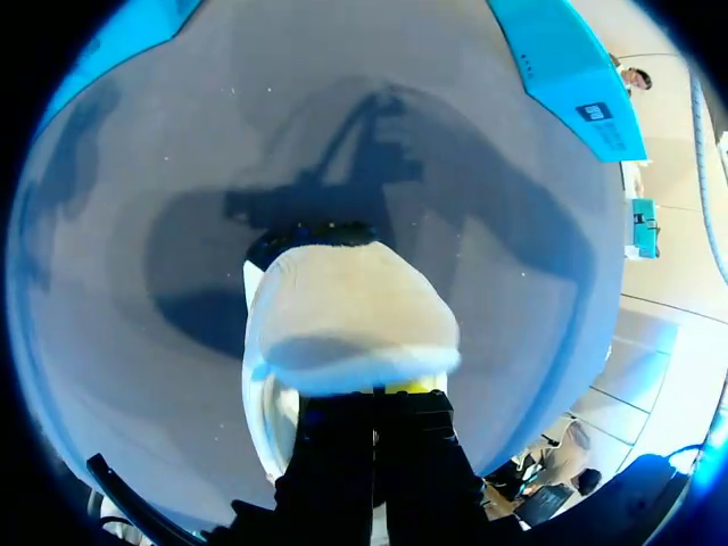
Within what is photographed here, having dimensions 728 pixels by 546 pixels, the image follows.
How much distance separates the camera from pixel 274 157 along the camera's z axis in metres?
0.128

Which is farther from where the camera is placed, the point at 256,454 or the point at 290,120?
the point at 256,454

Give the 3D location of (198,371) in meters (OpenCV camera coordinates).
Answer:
(-0.132, 0.067, 0.127)

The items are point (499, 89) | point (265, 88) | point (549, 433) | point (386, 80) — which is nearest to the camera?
point (265, 88)

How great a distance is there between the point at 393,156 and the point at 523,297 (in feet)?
0.670

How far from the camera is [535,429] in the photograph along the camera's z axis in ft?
1.160

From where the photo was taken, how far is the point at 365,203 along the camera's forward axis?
15.5 cm

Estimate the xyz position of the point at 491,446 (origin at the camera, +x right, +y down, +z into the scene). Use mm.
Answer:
(180, 269, 286)

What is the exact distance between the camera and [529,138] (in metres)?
0.209

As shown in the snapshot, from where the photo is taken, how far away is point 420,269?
179mm

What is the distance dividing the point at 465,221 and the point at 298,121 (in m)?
0.151

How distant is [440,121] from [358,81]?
0.075 m

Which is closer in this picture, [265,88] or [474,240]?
[265,88]

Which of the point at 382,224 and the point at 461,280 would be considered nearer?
the point at 382,224

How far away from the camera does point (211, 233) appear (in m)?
0.121

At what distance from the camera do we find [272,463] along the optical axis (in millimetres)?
69

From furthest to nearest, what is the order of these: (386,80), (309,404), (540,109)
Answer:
(540,109), (386,80), (309,404)

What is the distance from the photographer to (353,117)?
0.140 meters

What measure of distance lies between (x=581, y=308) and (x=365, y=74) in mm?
482

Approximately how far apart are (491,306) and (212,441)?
0.964ft

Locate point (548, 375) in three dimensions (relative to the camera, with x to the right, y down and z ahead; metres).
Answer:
(0.289, 0.165, 0.313)

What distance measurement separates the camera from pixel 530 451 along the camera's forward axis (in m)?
1.150

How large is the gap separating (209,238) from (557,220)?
37.0 cm
